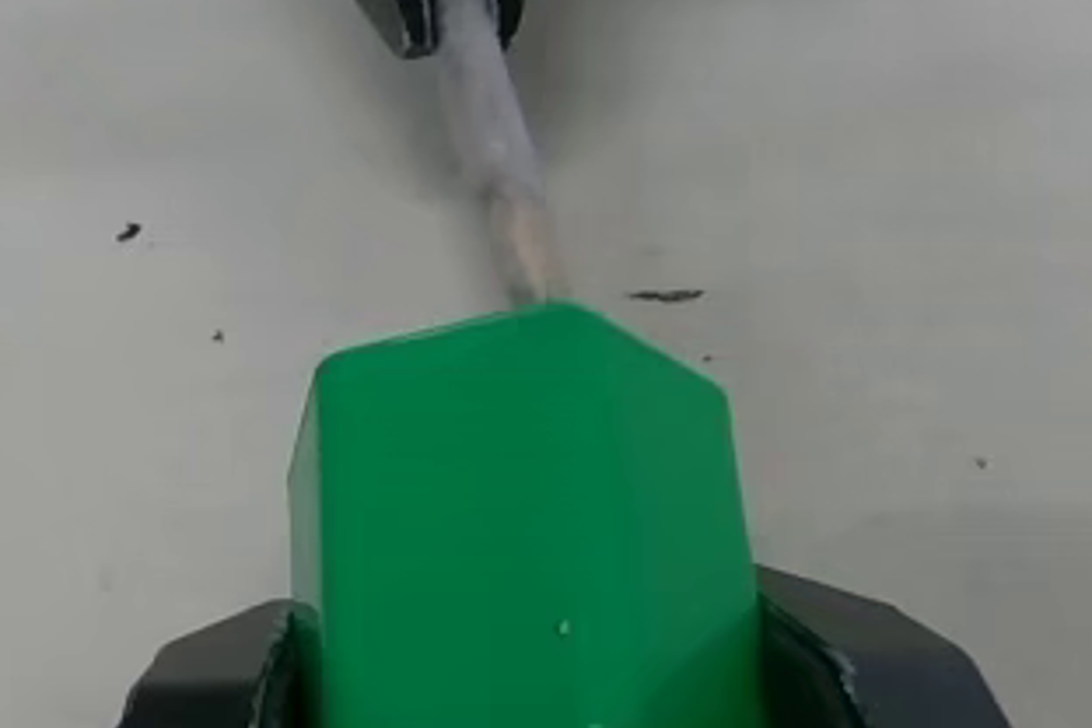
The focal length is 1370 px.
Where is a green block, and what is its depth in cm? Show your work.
Pixel: (523, 544)
Endpoints: (301, 617), (754, 579)
Apparent size = sqrt((754 - 301)^2 + (617 - 579)^2) = 455 px
Real size: about 2.8 cm
Distance from the camera = focal length * real size / apparent size = 1370 * 2.8 / 455 = 8.4 cm
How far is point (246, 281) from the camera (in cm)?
12.0
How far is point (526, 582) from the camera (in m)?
0.078
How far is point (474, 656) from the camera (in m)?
0.077
